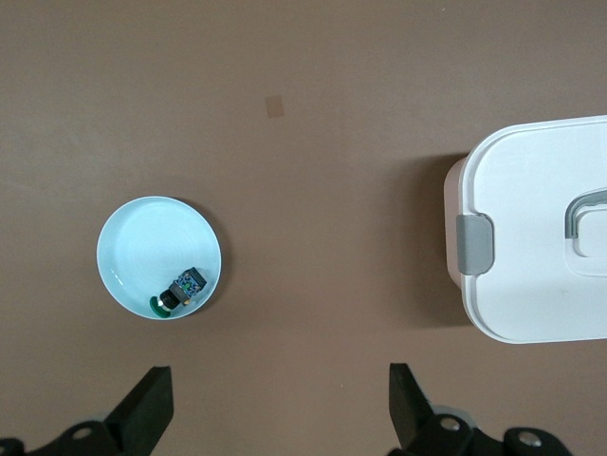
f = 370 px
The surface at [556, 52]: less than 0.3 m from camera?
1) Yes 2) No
2)
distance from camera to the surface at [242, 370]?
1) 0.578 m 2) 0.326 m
1)
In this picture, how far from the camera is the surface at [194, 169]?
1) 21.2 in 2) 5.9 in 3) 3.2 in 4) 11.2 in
1)
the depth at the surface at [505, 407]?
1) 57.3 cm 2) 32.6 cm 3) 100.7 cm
1)
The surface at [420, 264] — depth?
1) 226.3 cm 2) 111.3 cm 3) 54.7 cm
3)
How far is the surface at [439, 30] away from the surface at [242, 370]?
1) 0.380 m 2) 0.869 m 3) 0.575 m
3)
